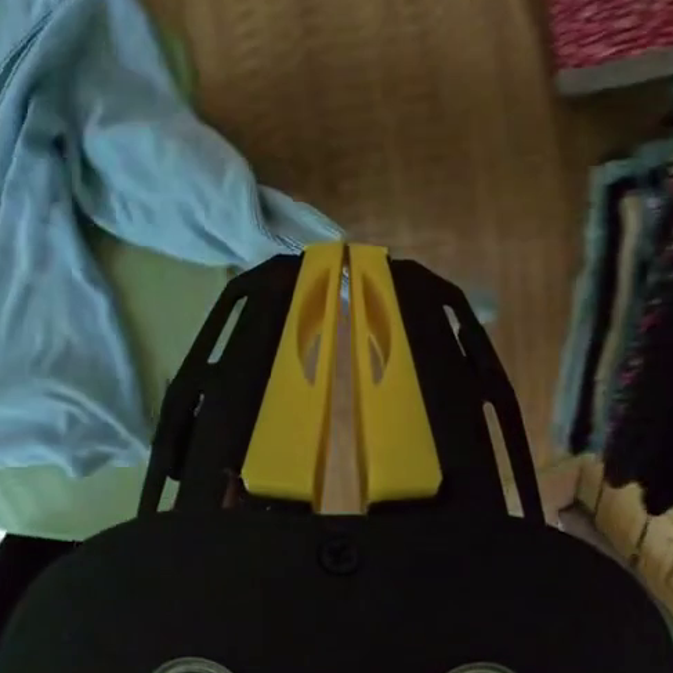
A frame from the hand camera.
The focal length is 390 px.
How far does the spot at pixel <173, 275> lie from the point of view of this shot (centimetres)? Maybe 32.1 cm.
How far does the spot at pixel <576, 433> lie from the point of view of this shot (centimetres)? Maybe 36.3 cm.
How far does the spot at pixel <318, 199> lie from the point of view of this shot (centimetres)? Maybe 29.8 cm.
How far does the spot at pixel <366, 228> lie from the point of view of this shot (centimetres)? Maybe 30.9 cm.
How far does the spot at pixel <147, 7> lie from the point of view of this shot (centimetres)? Maybe 24.3 cm.
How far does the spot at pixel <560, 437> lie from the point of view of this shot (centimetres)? Maybe 38.2 cm.
